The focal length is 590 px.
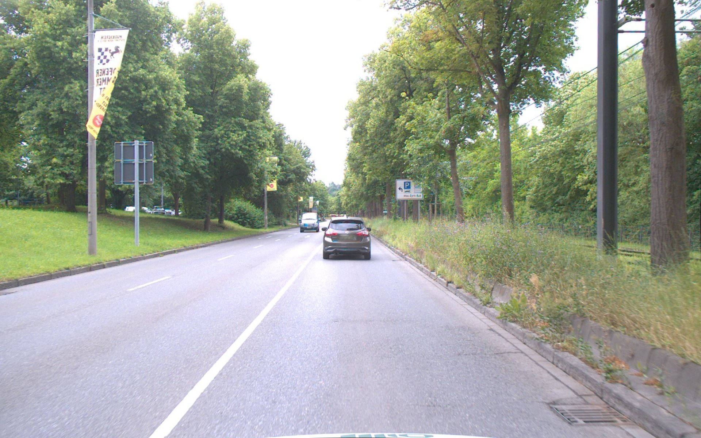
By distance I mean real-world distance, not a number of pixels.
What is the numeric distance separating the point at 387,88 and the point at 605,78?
24.9 meters

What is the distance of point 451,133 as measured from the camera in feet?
81.4

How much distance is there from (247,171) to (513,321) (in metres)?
40.6

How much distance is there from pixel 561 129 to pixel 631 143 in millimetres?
9244

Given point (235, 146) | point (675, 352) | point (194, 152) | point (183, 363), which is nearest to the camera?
point (675, 352)

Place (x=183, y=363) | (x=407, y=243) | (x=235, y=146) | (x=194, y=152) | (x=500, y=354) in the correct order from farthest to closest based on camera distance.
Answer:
1. (x=235, y=146)
2. (x=194, y=152)
3. (x=407, y=243)
4. (x=500, y=354)
5. (x=183, y=363)

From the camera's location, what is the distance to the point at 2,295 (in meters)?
12.7

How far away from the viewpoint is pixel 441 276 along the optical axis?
14140 millimetres

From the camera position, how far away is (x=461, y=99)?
24149mm

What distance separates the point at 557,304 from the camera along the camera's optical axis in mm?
6983

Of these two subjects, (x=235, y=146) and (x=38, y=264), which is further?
(x=235, y=146)

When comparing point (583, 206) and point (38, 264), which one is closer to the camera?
point (38, 264)

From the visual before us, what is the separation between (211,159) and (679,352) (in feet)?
132

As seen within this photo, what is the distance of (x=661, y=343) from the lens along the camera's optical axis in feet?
17.7

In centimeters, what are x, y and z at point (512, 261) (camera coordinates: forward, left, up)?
(1051, -279, -79)

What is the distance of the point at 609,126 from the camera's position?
44.3 feet

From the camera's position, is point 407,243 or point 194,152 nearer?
point 407,243

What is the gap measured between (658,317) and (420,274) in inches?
414

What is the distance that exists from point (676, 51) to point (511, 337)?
485cm

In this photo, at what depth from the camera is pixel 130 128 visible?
3296cm

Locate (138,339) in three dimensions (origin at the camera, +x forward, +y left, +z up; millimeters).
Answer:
(7321, 2703, -1464)

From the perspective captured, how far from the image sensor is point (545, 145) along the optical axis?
2239 inches

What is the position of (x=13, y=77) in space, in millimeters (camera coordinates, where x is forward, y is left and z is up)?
(35340, 20565, 7896)
